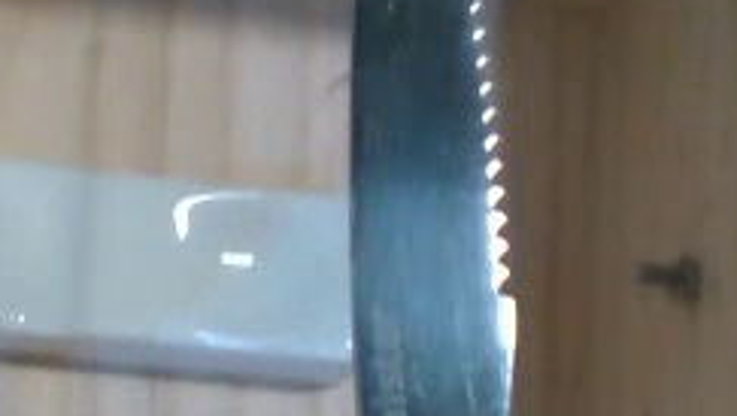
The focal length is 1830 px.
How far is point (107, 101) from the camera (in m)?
0.353
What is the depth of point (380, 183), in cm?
18.1
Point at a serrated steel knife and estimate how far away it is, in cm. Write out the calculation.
Pixel: (423, 274)
Endpoints: (353, 184), (499, 179)
Size in the image = sqrt((499 - 353)^2 + (184 - 179)^2) = 146 px
Real size ≈ 1.4 cm
Distance = focal length * real size / size in the image = 1830 * 1.4 / 146 = 17.5 cm
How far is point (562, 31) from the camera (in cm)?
37.0
